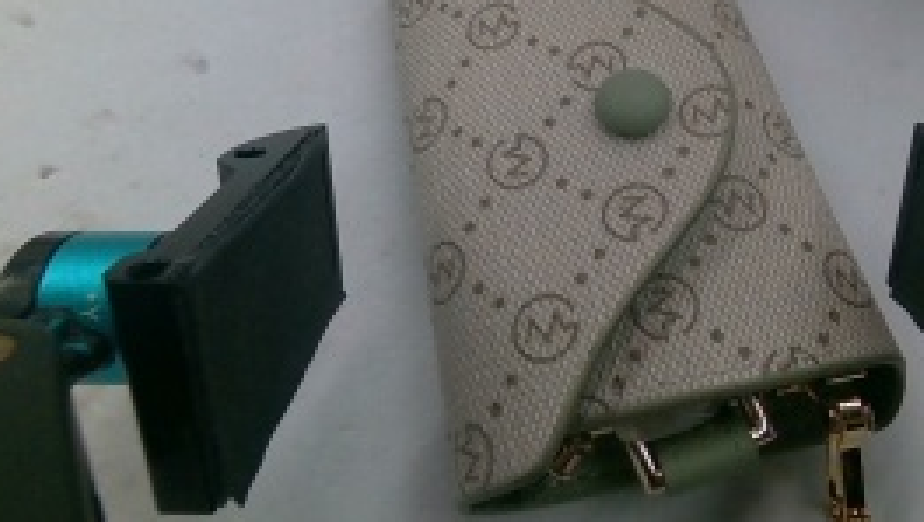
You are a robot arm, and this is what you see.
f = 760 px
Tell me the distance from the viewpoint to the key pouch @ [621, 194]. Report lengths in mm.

100 millimetres.

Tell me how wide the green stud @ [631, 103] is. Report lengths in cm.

1.0 centimetres.

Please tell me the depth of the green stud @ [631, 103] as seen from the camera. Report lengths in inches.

4.1 inches.

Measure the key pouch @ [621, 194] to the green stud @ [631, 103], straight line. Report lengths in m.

0.013 metres.

